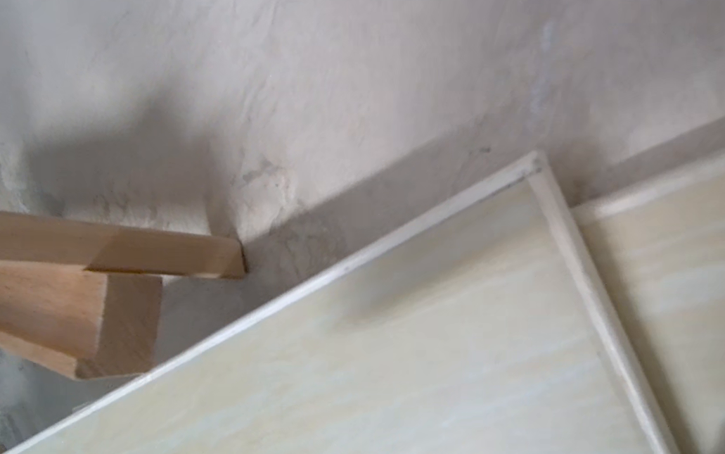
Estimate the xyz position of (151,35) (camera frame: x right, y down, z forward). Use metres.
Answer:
(-0.073, -0.065, 0.198)

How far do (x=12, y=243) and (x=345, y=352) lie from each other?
0.322 ft

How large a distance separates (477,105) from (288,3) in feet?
0.218

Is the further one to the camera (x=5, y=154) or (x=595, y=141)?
(x=5, y=154)

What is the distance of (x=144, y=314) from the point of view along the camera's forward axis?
6.48 inches

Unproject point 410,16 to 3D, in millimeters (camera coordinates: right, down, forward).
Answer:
(13, -49, 119)

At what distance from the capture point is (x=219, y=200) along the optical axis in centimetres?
19.7

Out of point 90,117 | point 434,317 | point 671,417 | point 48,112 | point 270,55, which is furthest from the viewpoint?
point 48,112

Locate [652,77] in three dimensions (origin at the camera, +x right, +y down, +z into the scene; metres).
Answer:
(0.057, -0.028, 0.083)

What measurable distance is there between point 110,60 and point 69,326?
10.6cm

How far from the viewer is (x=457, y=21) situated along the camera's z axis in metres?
0.111

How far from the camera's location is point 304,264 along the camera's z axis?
17.1 cm

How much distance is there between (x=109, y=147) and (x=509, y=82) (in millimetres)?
199

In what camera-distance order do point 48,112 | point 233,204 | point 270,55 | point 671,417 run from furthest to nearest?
1. point 48,112
2. point 233,204
3. point 270,55
4. point 671,417

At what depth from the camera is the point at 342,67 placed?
13.8cm

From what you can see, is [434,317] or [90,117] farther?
[90,117]

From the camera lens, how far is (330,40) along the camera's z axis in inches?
5.48

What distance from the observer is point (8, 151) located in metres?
0.332

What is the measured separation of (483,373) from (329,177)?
0.073 metres

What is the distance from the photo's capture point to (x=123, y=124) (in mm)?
230

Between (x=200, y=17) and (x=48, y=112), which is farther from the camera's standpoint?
(x=48, y=112)

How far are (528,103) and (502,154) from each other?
13mm

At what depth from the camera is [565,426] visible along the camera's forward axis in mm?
104
